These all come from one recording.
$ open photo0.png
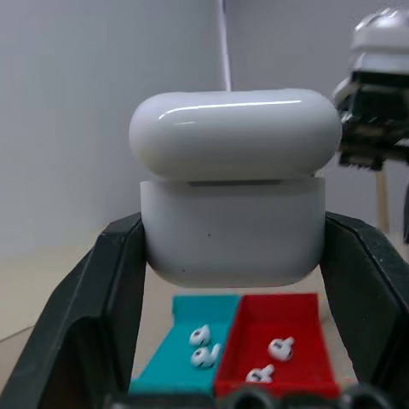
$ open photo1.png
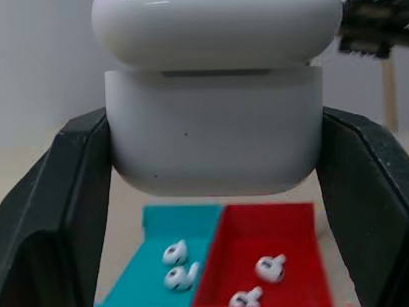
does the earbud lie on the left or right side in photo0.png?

Right.

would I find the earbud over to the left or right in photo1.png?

Right.

